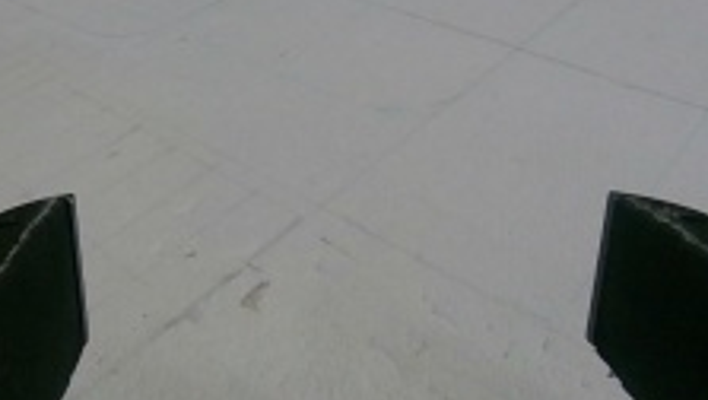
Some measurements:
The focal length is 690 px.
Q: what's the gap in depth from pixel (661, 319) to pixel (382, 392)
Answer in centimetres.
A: 6.7 cm
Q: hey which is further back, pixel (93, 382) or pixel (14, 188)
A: pixel (14, 188)
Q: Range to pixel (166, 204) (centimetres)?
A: 21.0 cm
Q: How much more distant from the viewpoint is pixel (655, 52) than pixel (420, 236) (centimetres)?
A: 8.3 cm
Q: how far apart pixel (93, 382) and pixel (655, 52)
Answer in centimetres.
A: 24.1 cm
